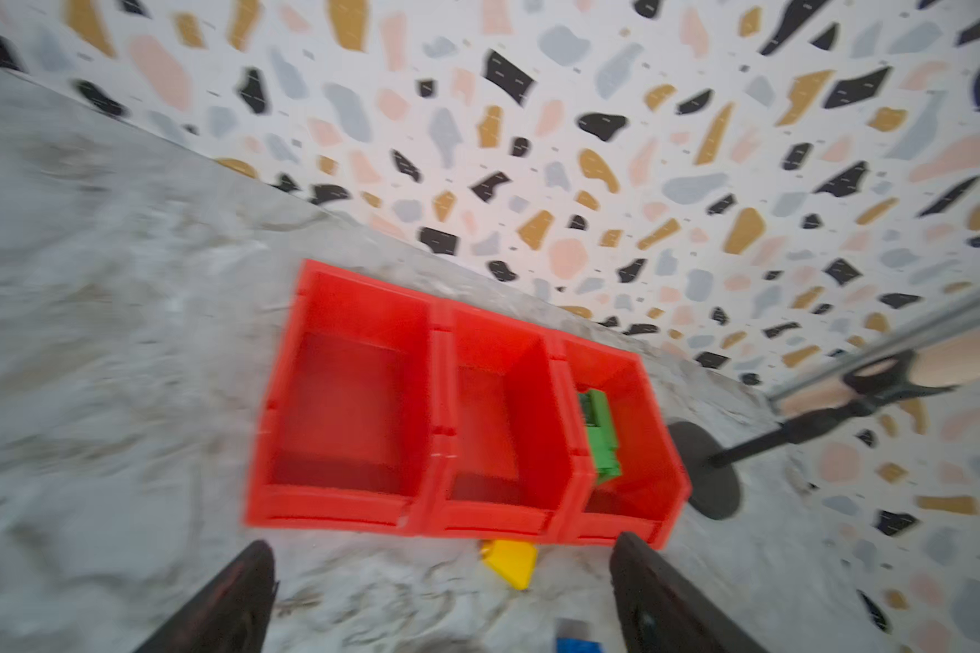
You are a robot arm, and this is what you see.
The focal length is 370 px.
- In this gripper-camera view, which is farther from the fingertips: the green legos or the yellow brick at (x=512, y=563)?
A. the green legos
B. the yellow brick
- A.
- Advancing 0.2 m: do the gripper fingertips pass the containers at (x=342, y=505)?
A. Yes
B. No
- A.
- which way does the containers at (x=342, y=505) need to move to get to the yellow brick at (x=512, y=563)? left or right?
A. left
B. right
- B.
